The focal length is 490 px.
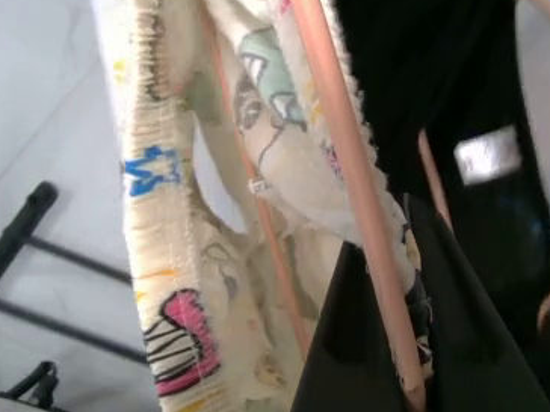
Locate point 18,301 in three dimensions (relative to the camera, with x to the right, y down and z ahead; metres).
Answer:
(-0.520, 0.198, 1.087)

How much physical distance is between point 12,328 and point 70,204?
0.286 meters

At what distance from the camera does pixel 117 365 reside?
3.499 feet

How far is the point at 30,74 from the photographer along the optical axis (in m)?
1.294

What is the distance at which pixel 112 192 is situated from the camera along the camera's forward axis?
1217mm

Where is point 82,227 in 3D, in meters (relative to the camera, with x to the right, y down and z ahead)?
(-0.424, 0.049, 1.170)

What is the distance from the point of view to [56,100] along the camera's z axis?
1.281 meters

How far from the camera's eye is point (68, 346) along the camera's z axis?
3.502 ft

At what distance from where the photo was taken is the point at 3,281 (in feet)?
3.601

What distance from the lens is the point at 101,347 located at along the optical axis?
3.525 feet

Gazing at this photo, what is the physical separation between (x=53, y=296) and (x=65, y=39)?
2.170 ft

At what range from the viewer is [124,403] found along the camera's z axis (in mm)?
1041

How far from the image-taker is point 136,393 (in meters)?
1.052

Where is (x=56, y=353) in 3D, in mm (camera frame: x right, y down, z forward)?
(-438, 302, 1058)
